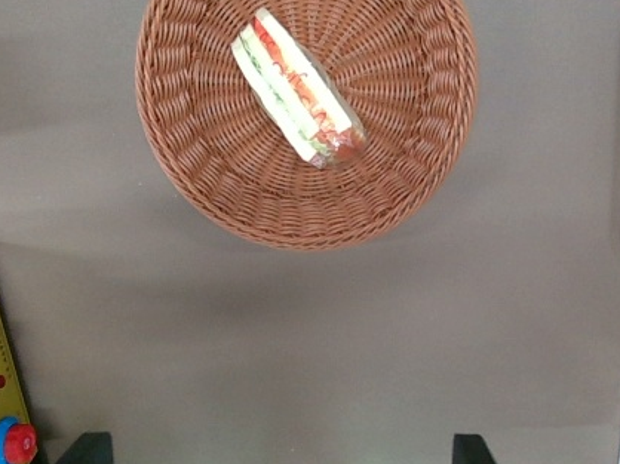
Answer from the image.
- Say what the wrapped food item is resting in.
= A round wicker basket.
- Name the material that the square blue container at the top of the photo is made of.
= The container at the top isn't square or blue; it's a round, reddish-brown wicker basket.
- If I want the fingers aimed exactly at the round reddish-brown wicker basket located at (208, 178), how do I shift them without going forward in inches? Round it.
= 4 to the left; 2 up
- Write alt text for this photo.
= A wrapped sandwich lies in a round woven basket on a plain grey surface, with part of a yellow object at the left edge.
